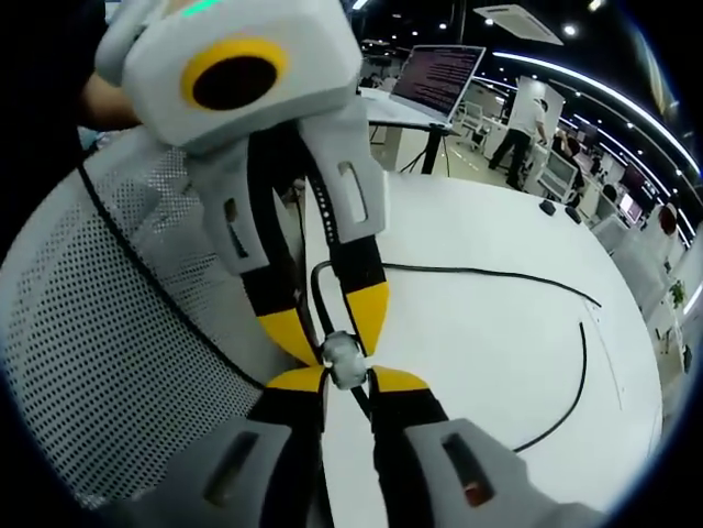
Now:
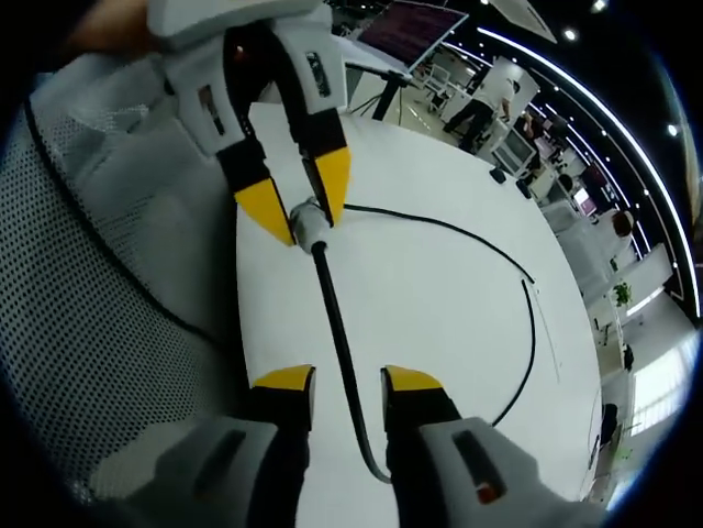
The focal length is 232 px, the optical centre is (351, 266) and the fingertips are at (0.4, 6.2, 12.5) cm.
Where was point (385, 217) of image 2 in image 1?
[439, 274]
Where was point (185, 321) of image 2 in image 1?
[253, 378]
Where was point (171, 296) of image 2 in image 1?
[243, 353]
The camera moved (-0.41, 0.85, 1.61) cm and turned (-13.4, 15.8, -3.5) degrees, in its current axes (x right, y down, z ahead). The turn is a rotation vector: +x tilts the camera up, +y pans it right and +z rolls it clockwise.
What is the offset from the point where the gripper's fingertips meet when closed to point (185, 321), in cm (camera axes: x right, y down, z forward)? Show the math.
Match in image 1: (253, 378)
Lens distortion: too large to triangulate
Estimated depth ~ 14.1 cm
Right of the camera ~ -12.7 cm
Down from the camera ~ 4.2 cm
Offset = (right, down, depth) - fingertips = (-12.7, 4.2, 14.1) - (0.4, 6.2, 12.5) = (-13.1, -2.0, 1.6) cm
Is that point where the fingertips would close? no
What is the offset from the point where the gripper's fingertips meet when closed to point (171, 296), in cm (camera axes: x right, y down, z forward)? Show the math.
Match in image 1: (243, 353)
Lens distortion: too large to triangulate
Estimated depth ~ 13.3 cm
Right of the camera ~ -13.3 cm
Down from the camera ~ 2.2 cm
Offset = (right, down, depth) - fingertips = (-13.3, 2.2, 13.3) - (0.4, 6.2, 12.5) = (-13.7, -4.0, 0.8) cm
Is that point where the fingertips would close? no
